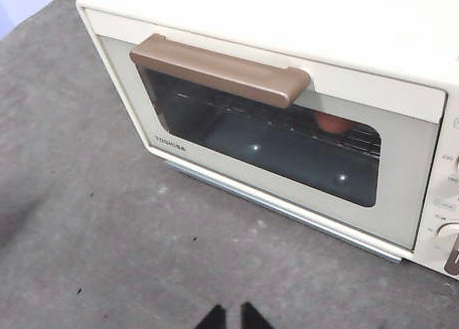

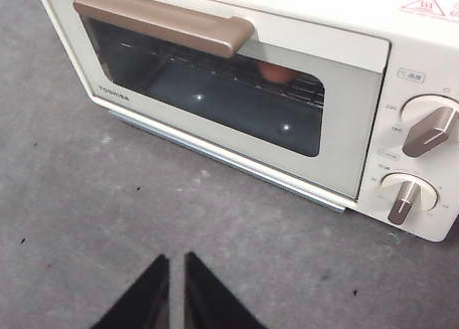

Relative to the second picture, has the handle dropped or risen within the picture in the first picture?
Dropped

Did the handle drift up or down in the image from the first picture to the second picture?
Up

